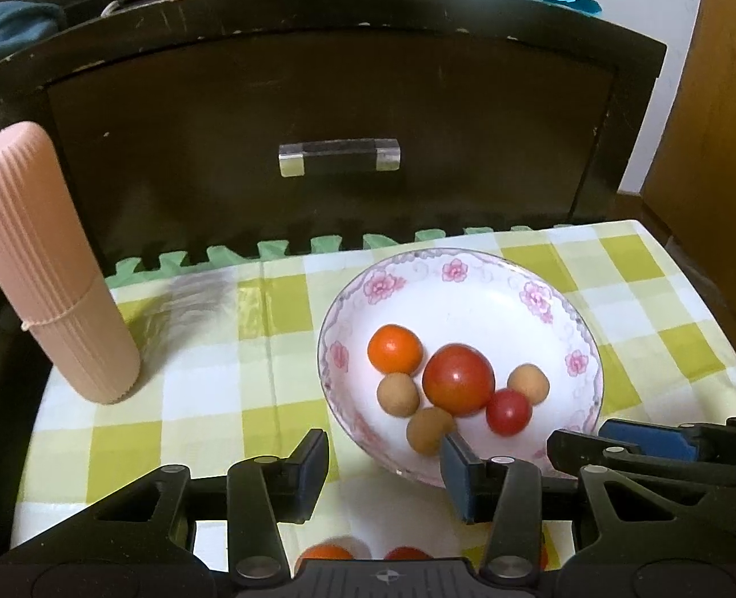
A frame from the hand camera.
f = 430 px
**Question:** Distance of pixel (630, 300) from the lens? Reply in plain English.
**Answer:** Its depth is about 33.2cm.

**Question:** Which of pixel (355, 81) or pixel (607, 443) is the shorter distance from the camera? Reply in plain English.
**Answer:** Should be pixel (607, 443).

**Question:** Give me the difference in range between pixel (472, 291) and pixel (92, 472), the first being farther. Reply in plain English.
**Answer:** Close to 9.9cm.

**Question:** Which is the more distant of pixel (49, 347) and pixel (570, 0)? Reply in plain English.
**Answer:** Probably pixel (570, 0).

